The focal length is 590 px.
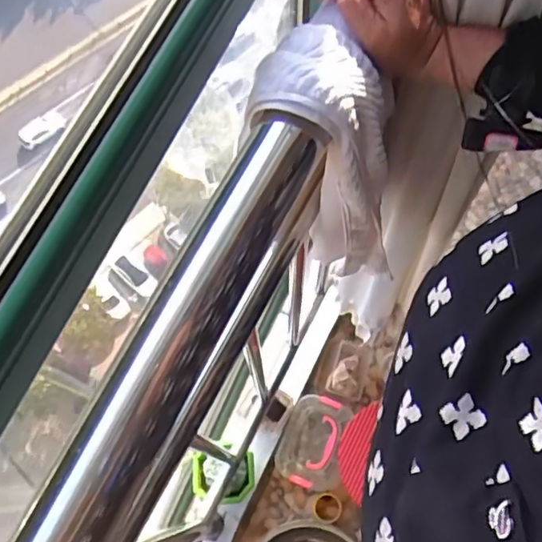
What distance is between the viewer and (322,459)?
1277mm

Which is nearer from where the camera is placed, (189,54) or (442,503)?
(442,503)

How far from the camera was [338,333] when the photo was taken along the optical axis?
4.588ft

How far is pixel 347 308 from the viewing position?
1.262 m

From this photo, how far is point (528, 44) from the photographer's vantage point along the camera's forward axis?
1.594 ft

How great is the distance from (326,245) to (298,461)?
0.744 metres

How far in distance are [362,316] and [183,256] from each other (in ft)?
2.472

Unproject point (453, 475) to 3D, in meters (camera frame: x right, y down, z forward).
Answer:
(0.090, 0.101, 0.283)

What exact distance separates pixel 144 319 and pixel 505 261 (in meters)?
0.250

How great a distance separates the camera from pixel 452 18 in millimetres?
496

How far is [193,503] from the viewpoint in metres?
1.230

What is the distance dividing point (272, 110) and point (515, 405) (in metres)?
0.303

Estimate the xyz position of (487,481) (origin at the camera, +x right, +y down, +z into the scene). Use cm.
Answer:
(10.4, 10.0, 27.5)

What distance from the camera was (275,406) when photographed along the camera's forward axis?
1.238m

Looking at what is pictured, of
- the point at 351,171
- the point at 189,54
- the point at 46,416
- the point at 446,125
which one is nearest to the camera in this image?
the point at 189,54

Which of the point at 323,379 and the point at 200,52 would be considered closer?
the point at 200,52

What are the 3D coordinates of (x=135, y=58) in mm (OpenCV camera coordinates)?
(-91, -144, 406)

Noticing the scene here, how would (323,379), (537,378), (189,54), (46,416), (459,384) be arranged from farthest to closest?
(323,379) > (46,416) > (189,54) > (459,384) > (537,378)

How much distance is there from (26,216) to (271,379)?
3.078ft

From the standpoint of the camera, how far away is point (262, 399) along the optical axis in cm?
125.9

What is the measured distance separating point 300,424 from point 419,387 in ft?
3.365

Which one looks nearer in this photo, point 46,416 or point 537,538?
point 537,538

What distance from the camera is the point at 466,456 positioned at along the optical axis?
0.938 feet
